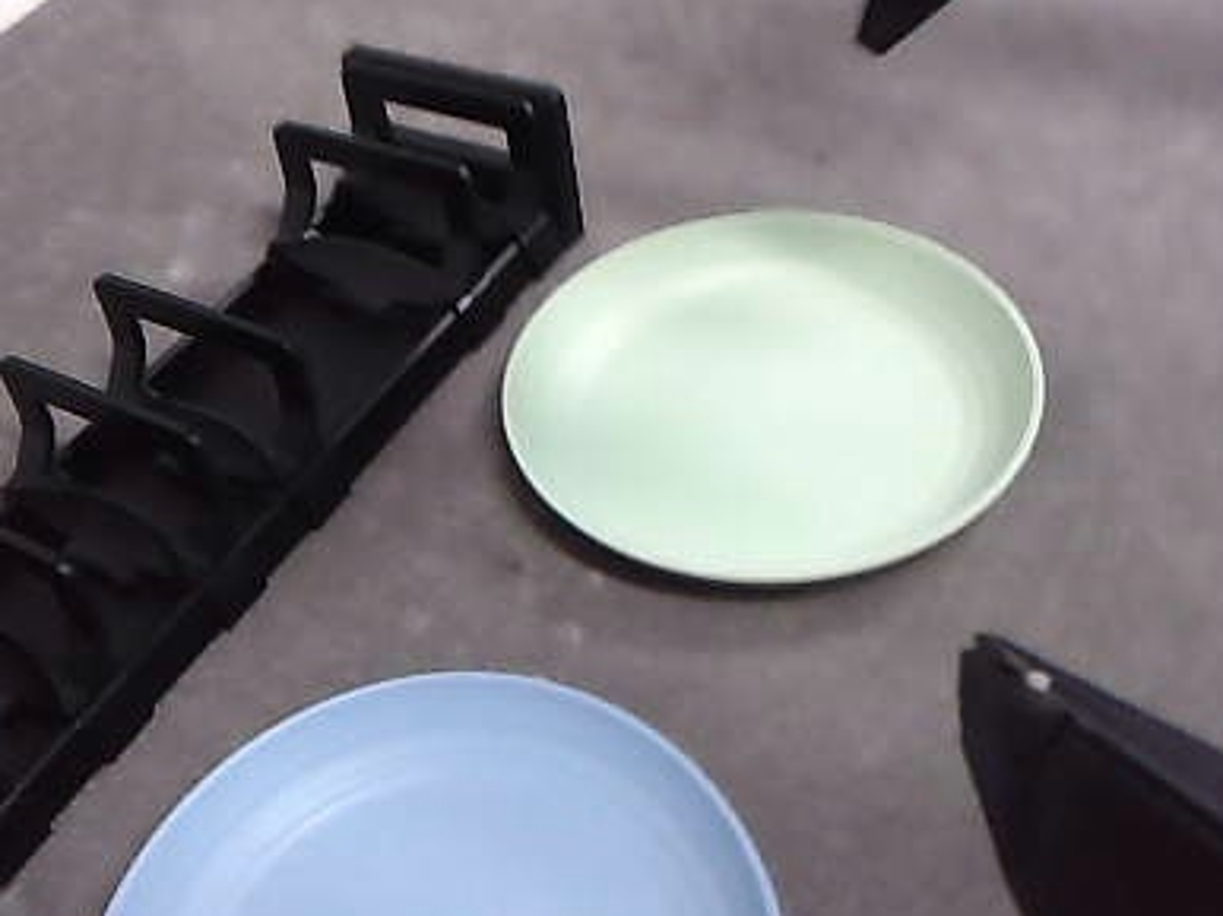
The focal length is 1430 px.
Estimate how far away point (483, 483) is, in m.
0.561
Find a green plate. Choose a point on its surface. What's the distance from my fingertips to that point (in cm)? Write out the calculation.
Where the fingertips would meet: pixel (479, 692), depth ~ 13.3 cm
Green plate: pixel (768, 397), depth ~ 56.6 cm
Forward = object depth - fingertip depth = 56.6 - 13.3 = 43.3 cm
Right of the fingertips ~ 11.3 cm
Down from the fingertips ~ -2.8 cm
Total distance = sqrt(forward**2 + right**2 + down**2) = sqrt(43.3**2 + 11.3**2 + (-2.8)**2) = 44.8 cm
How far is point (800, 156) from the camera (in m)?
0.677
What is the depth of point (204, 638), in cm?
52.3
